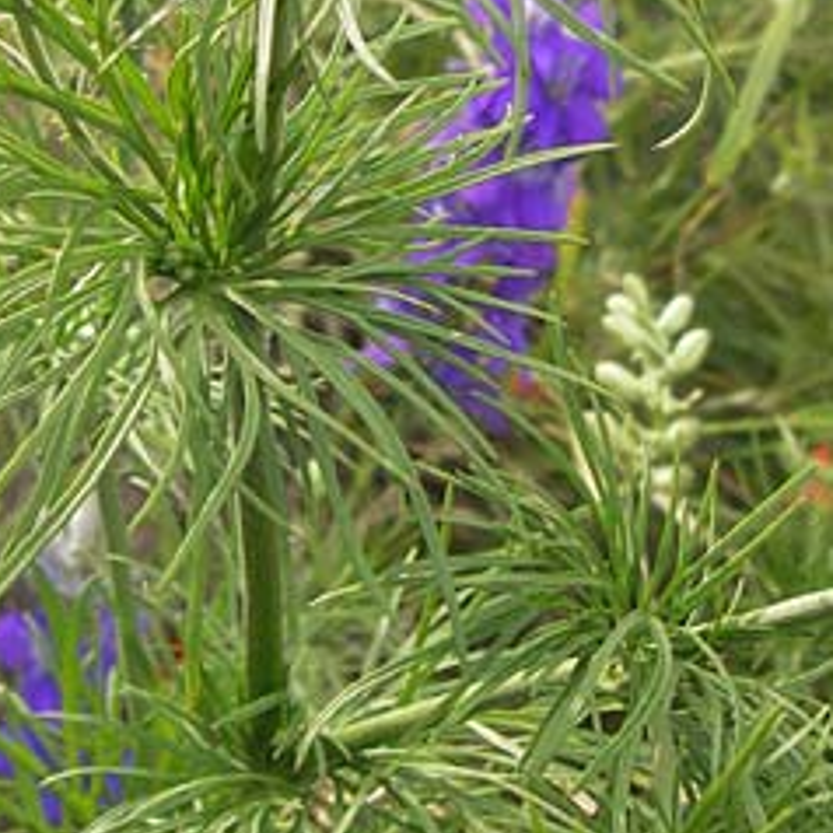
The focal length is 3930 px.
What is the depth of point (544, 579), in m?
0.290
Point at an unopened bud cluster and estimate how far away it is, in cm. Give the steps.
Position in the image: (652, 383)
Edges: (638, 278), (659, 505)
Size in pixels = sqrt((659 - 638)**2 + (505 - 278)**2) = 228 px
True size ~ 2.0 cm
Depth = focal length * true size / size in pixels = 3930 * 2.0 / 228 = 34.5 cm
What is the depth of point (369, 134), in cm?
28.5
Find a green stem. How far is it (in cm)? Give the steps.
Position in the image: (264, 586)
Edges: (264, 407), (264, 757)
Size in pixels = 757 - 407 = 350 px
True size ~ 2.6 cm
Depth = focal length * true size / size in pixels = 3930 * 2.6 / 350 = 29.2 cm
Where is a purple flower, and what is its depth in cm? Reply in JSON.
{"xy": [502, 197], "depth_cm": 40.6}
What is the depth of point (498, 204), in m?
0.406
